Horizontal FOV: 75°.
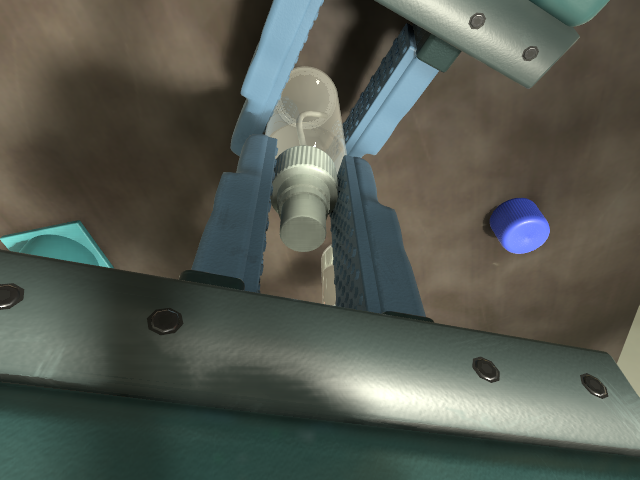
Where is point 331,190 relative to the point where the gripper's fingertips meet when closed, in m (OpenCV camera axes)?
(0.009, 0.009, -0.014)

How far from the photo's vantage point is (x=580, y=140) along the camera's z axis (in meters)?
0.23

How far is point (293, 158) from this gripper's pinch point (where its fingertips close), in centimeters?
1.5

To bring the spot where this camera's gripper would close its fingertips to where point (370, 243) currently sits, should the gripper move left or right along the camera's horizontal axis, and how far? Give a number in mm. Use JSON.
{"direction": "right", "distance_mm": 19}

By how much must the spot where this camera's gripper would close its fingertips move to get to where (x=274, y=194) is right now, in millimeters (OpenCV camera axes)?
(-9, 10, -13)

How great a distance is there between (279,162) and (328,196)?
0.83 inches

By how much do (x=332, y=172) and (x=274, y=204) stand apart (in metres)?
0.02

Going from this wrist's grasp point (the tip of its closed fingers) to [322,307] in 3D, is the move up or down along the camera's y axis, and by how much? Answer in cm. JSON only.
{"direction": "down", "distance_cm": 3.6}

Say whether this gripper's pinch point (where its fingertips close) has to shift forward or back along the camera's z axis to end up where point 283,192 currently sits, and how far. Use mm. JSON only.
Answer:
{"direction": "back", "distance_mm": 21}

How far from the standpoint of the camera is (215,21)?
0.618 ft

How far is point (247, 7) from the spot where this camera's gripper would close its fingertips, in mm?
90

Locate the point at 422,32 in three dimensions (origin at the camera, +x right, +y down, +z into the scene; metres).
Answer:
(0.035, -0.072, 0.143)

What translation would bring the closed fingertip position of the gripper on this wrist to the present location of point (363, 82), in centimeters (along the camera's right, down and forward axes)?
(2.7, -5.3, 5.6)

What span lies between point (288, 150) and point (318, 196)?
0.03m

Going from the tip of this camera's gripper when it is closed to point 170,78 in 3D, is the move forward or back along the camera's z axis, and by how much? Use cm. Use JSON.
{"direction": "forward", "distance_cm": 5.3}

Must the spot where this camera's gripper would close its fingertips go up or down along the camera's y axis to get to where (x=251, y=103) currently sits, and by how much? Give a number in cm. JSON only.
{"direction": "up", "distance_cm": 2.8}

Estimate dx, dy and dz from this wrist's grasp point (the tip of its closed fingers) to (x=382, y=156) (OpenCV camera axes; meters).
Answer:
(0.040, -0.021, 0.082)

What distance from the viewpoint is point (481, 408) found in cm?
6.1

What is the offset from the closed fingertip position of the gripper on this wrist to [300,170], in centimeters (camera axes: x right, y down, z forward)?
(-0.1, 0.3, -1.9)

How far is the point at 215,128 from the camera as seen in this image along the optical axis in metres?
0.22
